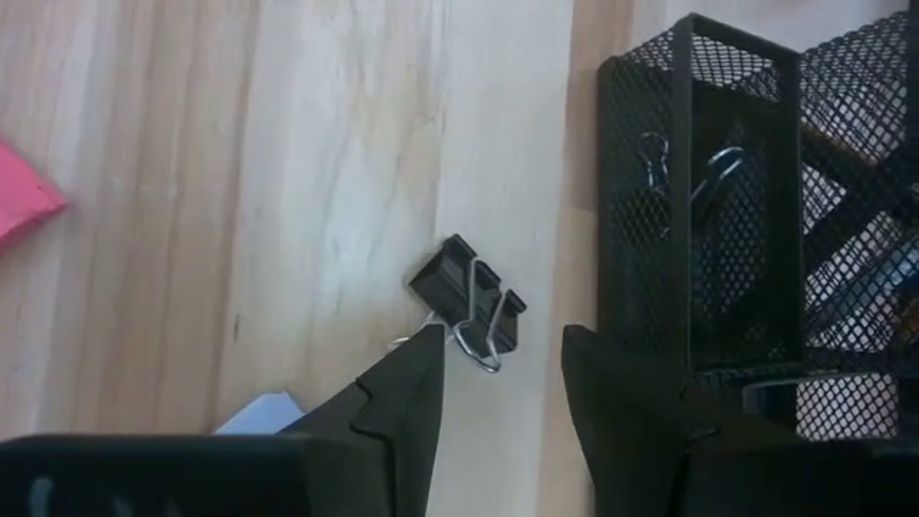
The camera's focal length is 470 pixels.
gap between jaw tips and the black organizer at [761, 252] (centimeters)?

10.8 centimetres

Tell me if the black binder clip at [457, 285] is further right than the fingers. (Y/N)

N

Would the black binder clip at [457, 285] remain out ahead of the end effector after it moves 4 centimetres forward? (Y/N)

N

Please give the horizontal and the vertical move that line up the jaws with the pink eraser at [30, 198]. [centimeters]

left 10.0 centimetres, then up 3.4 centimetres

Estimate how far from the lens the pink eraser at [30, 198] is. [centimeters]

9.7 centimetres

